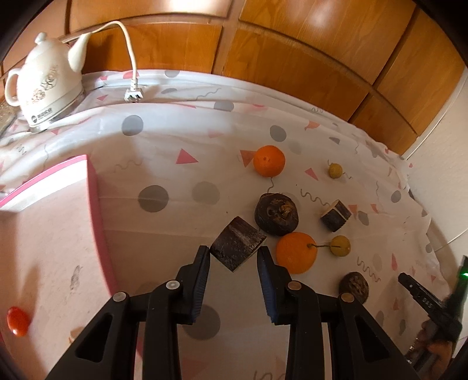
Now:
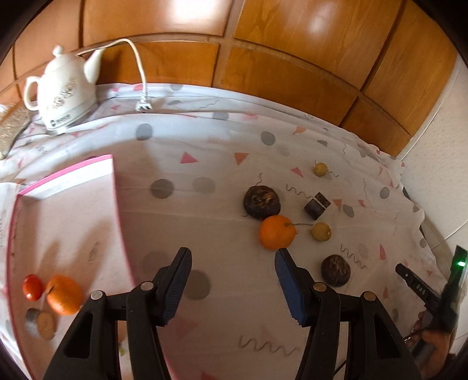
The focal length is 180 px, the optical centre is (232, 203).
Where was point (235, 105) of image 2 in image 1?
[239, 94]
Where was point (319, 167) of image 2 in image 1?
[334, 169]
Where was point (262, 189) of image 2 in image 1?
[278, 199]
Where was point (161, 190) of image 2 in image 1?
[153, 200]
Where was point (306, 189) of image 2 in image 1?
[322, 195]
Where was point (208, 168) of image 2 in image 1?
[210, 170]
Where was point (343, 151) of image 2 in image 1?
[356, 150]
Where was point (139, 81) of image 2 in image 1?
[130, 67]
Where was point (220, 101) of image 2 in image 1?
[221, 90]
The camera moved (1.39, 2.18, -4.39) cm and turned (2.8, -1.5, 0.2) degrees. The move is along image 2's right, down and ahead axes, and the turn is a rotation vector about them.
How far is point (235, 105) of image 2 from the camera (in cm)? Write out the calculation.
In image 1: (239, 94)
Lens distortion: too large to triangulate
Depth by eye ≈ 35.1 cm
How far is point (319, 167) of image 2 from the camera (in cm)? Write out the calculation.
In image 1: (334, 169)
Lens distortion: too large to triangulate
Depth by eye ≈ 30.2 cm
